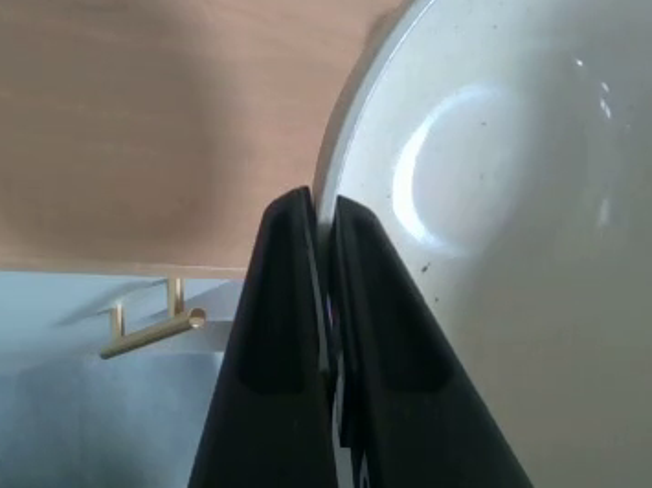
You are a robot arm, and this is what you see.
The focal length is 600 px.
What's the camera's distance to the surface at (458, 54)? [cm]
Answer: 13.9
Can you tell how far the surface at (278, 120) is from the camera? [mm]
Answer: 282
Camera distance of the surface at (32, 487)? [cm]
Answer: 84.8
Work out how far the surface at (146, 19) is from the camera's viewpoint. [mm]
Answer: 248
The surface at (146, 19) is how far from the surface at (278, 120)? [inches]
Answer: 2.9
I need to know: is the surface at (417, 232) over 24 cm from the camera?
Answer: no
